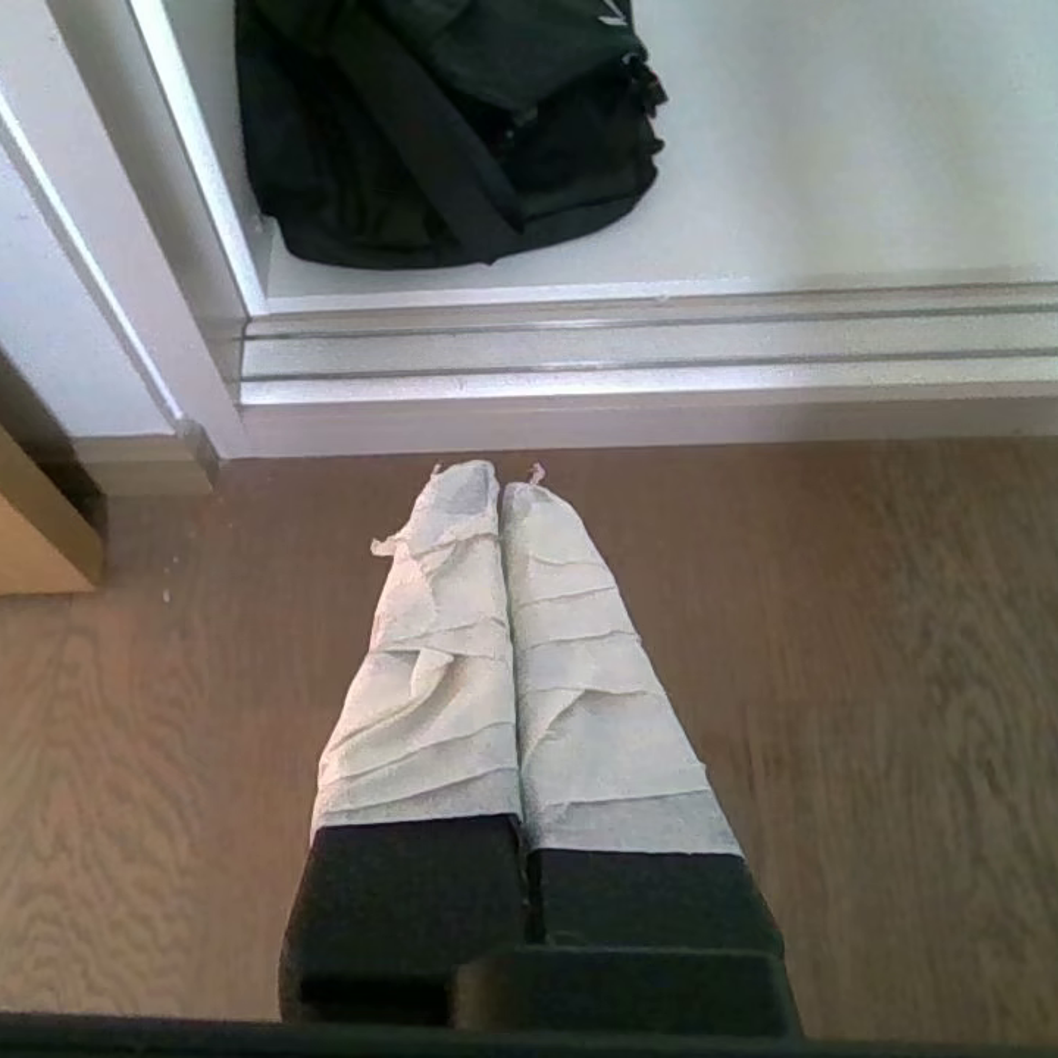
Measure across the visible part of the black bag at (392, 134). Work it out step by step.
True size ≈ 34.0 cm
Opposite edges: (244, 134), (654, 134)
Size in pixels = 654 - 244 = 410 px
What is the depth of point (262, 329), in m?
0.810
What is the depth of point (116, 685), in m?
0.760
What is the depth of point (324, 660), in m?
0.755
